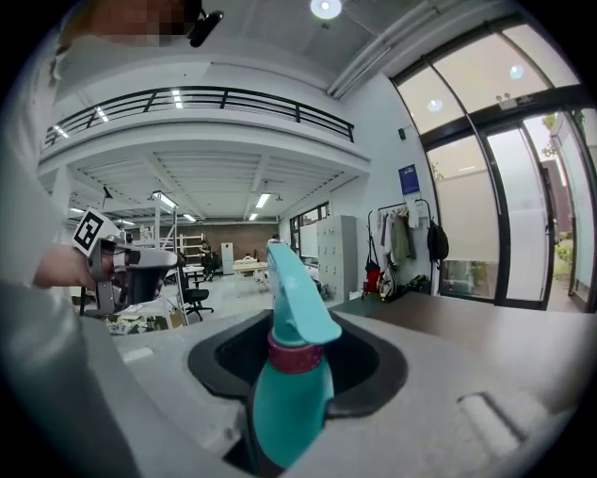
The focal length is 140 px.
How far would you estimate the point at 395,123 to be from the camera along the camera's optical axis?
1.772 metres

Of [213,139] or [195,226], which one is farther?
[195,226]

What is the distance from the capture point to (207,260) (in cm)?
476.3

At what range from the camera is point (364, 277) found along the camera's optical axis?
8.771 ft

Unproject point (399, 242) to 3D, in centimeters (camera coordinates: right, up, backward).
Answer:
(130.9, -4.6, -162.1)

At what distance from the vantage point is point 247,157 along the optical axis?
2.243 meters

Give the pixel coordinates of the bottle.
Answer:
(286,395)

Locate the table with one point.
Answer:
[485,328]

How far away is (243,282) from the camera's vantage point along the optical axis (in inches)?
187.90

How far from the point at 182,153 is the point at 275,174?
6.082ft

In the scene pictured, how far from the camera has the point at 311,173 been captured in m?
3.007

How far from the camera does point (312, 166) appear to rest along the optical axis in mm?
2713

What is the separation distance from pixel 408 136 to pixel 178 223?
24.988 ft

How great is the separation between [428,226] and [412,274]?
2.452ft

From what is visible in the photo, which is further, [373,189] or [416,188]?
[373,189]

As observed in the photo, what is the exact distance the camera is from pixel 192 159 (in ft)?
6.482

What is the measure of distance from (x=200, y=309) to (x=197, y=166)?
2.699 m

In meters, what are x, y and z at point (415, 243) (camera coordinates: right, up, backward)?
(1.725, -0.064, -1.754)
